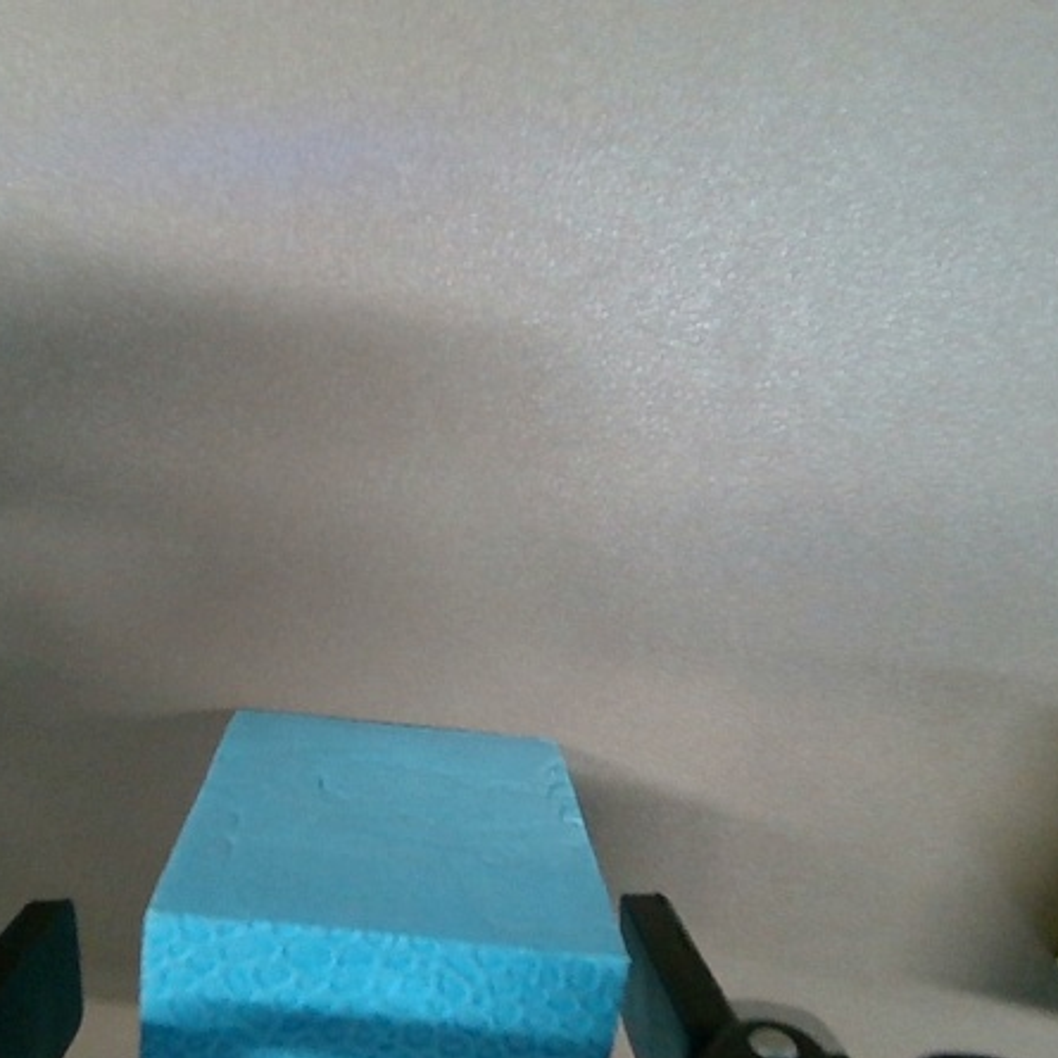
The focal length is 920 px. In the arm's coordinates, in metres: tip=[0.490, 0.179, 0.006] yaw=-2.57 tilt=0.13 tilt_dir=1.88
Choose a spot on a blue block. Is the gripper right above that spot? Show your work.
Blue block: pixel (386, 940)
Going straight down, the gripper lands at: (356, 876)
Offset right in the image ≈ 0.010 m
Offset up in the image ≈ 0.030 m, ignoring height (the point only appears below the landing spot because of the viewpoint)
Image right, in the arm's axes = (cos(yaw), sin(yaw)) = (cos(-2.57), sin(-2.57)) = (-0.841, -0.541)
Image up, in the arm's axes = (-sin(yaw), cos(yaw)) = (0.541, -0.841)
Move = offset right · image right + offset up · image up = 0.010 · (-0.841, -0.541) + 0.030 · (0.541, -0.841) = (0.008, -0.031) m
Target = tip + move = (0.490, 0.179) + (0.008, -0.031) = (0.498, 0.148) m
Distance to move = √(0.008² + (-0.031)²) = 0.032 m
Lined up (within 0.02 m)? 0.032 ≥ 0.02, so no
